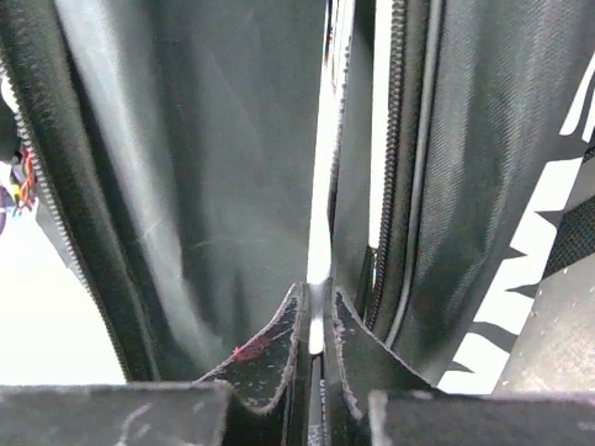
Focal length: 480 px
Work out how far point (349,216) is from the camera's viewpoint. About 19.8cm
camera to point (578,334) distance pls About 19.1cm
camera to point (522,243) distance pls About 16.0cm
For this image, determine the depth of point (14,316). About 54.0cm
